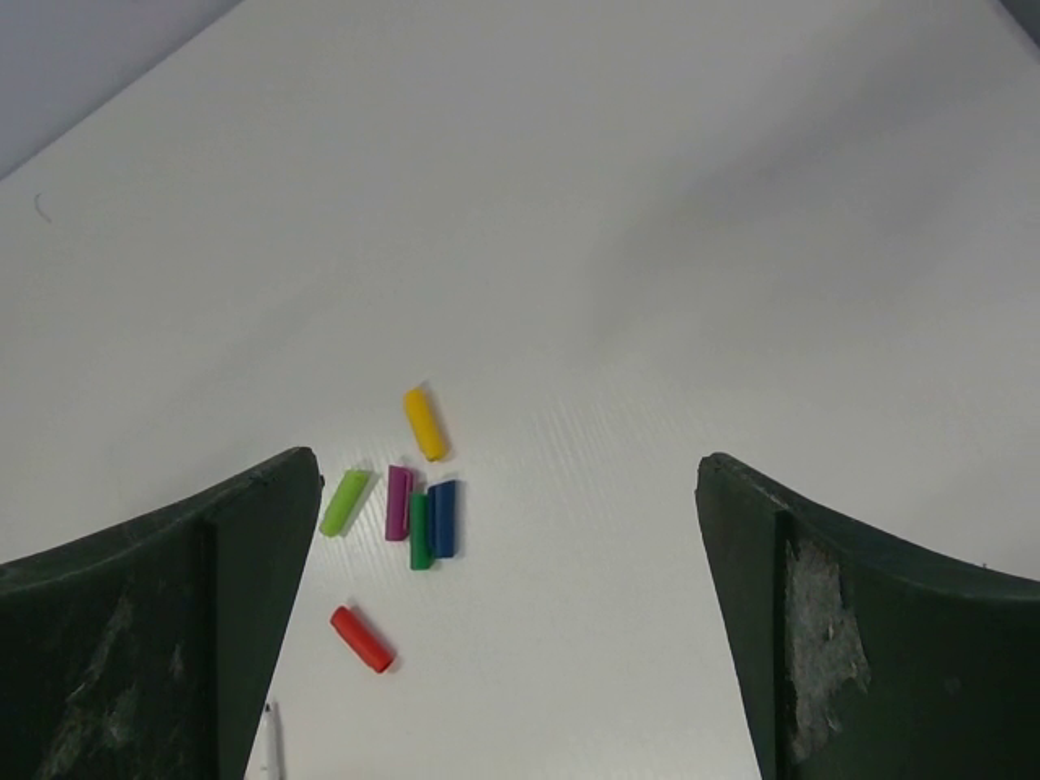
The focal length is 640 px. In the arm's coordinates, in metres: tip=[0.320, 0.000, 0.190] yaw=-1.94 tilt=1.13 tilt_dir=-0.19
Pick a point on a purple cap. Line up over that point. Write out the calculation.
Purple cap: at (398, 483)
Where the gripper would land: (658, 492)
Offset right in the picture ≈ -0.141 m
Offset up in the picture ≈ 0.007 m
Picture right, in the arm's axes = (cos(yaw), sin(yaw)) = (cos(-1.94), sin(-1.94)) = (-0.361, -0.933)
Picture up, in the arm's axes = (-sin(yaw), cos(yaw)) = (0.933, -0.361)
Move = offset right × picture right + offset up × picture up = -0.141 × (-0.361, -0.933) + 0.007 × (0.933, -0.361) = (0.057, 0.129) m
Goal = tip + move = (0.320, 0.000) + (0.057, 0.129) = (0.377, 0.129) m
Length of the move = √(0.057² + 0.129²) = 0.141 m
Lined up before moving (within 0.02 m)? 0.141 ≥ 0.02, so no
